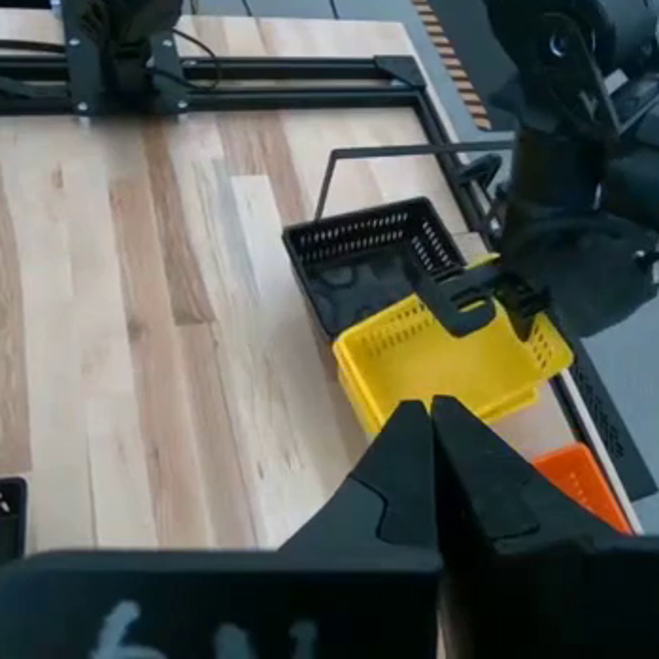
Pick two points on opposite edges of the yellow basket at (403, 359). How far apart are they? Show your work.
Physical size ≈ 19.0 cm
Edges: (339, 372), (565, 344)
Apparent size = √((565 − 339)² + (372 − 344)²) = 228 px
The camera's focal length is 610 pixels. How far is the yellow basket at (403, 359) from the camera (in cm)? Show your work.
Depth = focal length × physical size ÷ apparent size = 610 × 19.0 ÷ 228 = 50.8 cm
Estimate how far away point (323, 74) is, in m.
0.818
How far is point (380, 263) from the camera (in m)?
0.646
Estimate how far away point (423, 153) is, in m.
0.797
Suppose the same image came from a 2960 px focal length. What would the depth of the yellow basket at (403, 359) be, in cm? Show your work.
Depth = focal length × physical size ÷ apparent size = 2960 × 19.0 ÷ 228 = 246.7 cm
